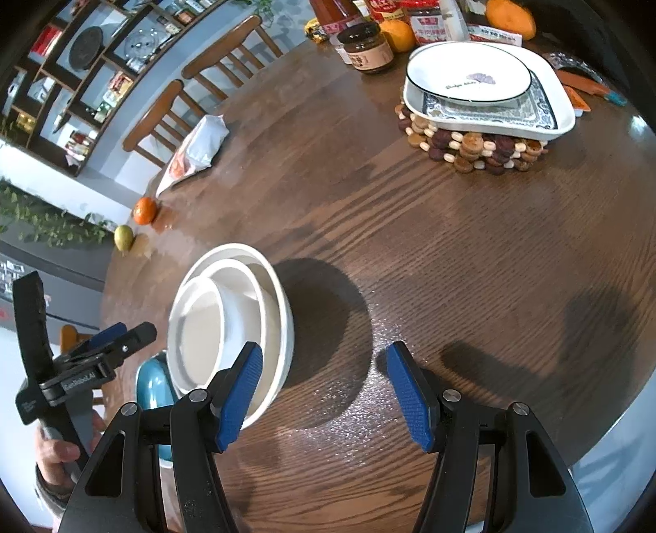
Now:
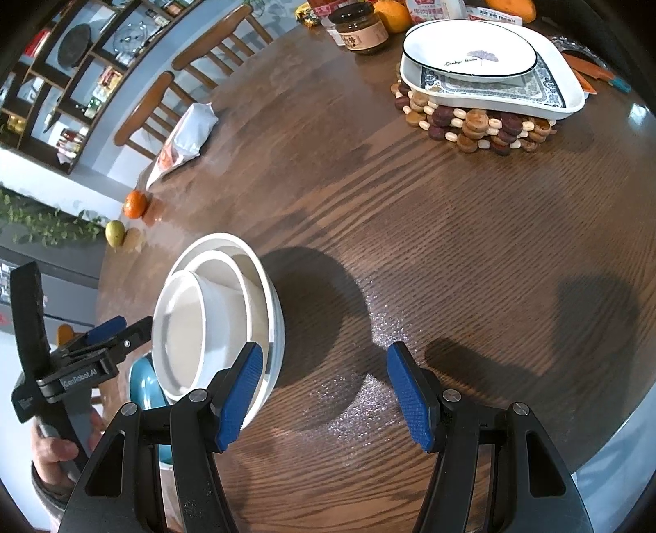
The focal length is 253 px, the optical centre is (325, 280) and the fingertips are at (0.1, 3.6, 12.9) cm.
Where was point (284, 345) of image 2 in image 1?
[293, 348]
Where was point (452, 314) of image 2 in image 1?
[446, 320]
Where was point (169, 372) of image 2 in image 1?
[184, 373]
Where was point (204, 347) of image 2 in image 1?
[222, 347]
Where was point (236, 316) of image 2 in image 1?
[249, 320]
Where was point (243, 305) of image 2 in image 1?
[257, 310]
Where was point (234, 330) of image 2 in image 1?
[247, 333]
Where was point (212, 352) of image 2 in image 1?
[228, 352]
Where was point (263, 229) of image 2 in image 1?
[273, 241]
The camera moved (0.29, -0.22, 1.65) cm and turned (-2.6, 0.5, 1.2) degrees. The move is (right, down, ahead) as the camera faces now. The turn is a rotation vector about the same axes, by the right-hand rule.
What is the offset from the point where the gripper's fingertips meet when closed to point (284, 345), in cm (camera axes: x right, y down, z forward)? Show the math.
Same point in image 1: (293, 348)
Lens distortion: small
Corrected for the turn = (293, 348) rotated by (2.6, -0.5, -1.2) degrees = (292, 337)
Disparity in x = 292 - 284 = 8 px, too small to triangulate
Depth by eye: about 14.0 cm
Right of the camera: about -2.4 cm
Down from the camera: about 3.7 cm
Offset = (right, down, depth) - fingertips = (-2.4, 3.7, 14.0) - (0.1, 3.6, 12.9) = (-2.5, 0.1, 1.1) cm
Is that point where the fingertips would close? maybe
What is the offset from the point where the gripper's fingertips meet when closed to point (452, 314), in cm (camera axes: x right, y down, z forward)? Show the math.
Same point in image 1: (446, 320)
Lens distortion: too large to triangulate
Depth by eye: about 13.5 cm
Right of the camera: about 7.5 cm
Down from the camera: about 2.0 cm
Offset = (right, down, depth) - fingertips = (7.5, 2.0, 13.5) - (0.1, 3.6, 12.9) = (7.4, -1.6, 0.6) cm
Is that point where the fingertips would close? no
